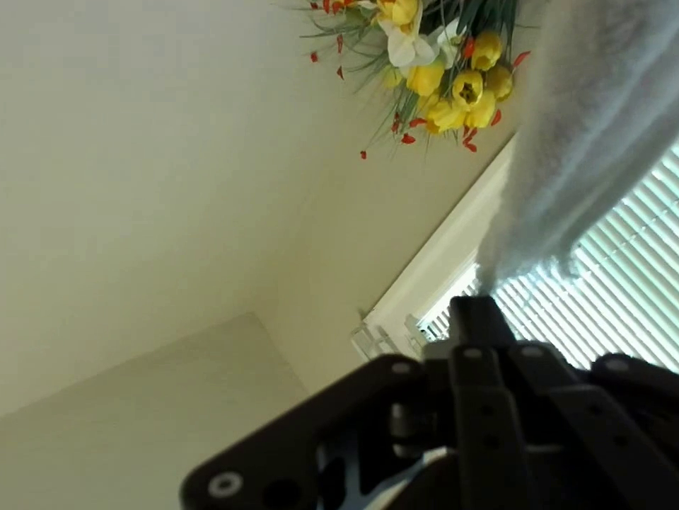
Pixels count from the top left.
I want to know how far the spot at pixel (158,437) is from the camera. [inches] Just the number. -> 51.8
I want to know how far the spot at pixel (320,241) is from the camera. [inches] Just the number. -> 49.6
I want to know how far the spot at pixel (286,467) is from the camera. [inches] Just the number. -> 3.5
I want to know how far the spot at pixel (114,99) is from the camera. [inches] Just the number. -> 28.5
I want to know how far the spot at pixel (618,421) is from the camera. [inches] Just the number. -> 3.5
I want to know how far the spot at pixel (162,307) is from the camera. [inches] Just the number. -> 48.4
